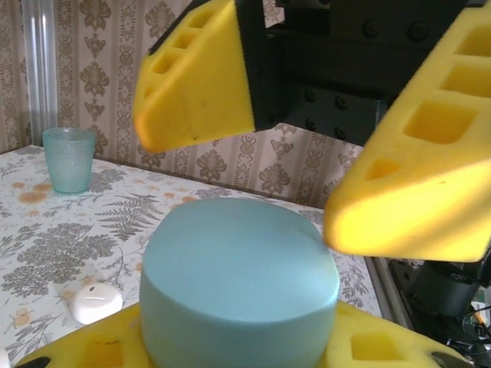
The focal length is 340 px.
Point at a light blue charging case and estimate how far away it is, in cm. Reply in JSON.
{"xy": [239, 291], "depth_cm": 5.7}
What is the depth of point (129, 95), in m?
0.731
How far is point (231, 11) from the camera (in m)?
0.128
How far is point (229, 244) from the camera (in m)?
0.070
